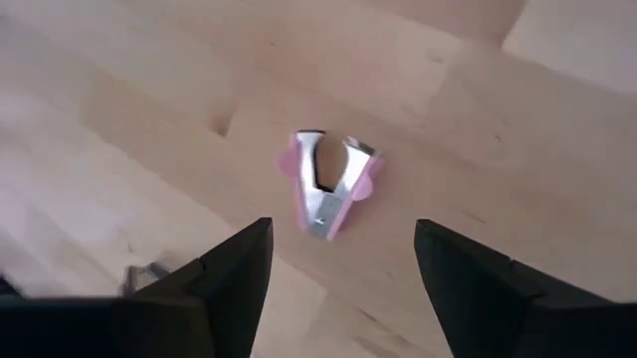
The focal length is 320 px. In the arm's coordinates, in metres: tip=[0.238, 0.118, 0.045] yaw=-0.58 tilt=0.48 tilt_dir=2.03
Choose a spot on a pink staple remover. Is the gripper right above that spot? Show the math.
Pink staple remover: pixel (323, 204)
Where the gripper would land: (385, 201)
Offset right in the image ≈ -0.027 m
Offset up in the image ≈ -0.001 m
Image right, in the arm's axes = (cos(yaw), sin(yaw)) = (cos(-0.58), sin(-0.58)) = (0.836, -0.548)
Image up, in the arm's axes = (-sin(yaw), cos(yaw)) = (0.548, 0.836)
Move = offset right · image right + offset up · image up = -0.027 · (0.836, -0.548) + (-0.001) · (0.548, 0.836) = (-0.023, 0.014) m
Goal = tip + move = (0.238, 0.118) + (-0.023, 0.014) = (0.215, 0.132) m
Distance to move = √((-0.023)² + 0.014²) = 0.027 m
Lined up (within 0.02 m)? 0.027 ≥ 0.02, so no
